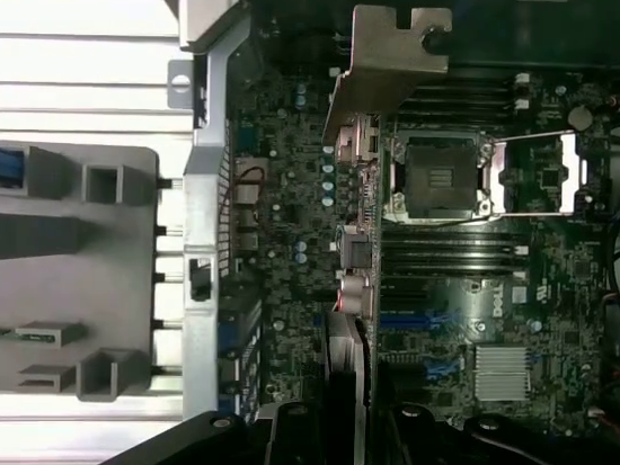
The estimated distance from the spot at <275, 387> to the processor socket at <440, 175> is 21.7 centimetres.
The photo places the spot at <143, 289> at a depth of 37.2 centimetres.
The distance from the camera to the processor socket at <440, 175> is 35.3 centimetres.
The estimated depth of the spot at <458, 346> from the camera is 35.6 centimetres.
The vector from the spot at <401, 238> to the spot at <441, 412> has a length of 14.8 centimetres.
